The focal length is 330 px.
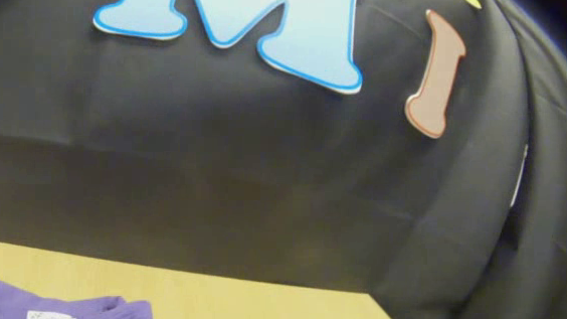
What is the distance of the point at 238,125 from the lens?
1.464 feet

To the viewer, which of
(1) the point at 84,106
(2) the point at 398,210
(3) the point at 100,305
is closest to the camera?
(3) the point at 100,305

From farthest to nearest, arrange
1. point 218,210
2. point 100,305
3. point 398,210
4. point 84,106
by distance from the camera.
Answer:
1. point 398,210
2. point 218,210
3. point 84,106
4. point 100,305

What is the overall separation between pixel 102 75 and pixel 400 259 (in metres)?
0.67

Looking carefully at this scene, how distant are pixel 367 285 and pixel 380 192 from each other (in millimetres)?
233

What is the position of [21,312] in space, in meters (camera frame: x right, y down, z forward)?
(-0.271, 0.177, 0.217)

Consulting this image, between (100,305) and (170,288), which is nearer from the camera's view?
(100,305)

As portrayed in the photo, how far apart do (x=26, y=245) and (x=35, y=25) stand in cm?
37.5

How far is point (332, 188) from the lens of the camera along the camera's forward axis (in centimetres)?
53.9

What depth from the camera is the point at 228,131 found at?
443mm

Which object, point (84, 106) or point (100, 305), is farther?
point (84, 106)

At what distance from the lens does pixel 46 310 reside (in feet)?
0.79

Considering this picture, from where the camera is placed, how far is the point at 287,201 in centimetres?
51.0

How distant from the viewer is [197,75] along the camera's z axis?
412 mm

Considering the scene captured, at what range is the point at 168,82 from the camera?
0.40 meters

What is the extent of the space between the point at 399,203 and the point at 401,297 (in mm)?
278

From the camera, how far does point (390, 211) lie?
2.004 feet

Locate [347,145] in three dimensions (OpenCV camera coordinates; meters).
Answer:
(0.107, -0.031, 0.532)

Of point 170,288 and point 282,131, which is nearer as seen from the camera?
point 170,288

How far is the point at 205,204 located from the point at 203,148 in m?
0.09

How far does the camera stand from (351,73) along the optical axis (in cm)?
50.8

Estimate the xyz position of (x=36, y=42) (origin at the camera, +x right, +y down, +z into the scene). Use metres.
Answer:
(-0.289, -0.208, 0.318)

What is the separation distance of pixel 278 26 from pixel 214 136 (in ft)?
0.71
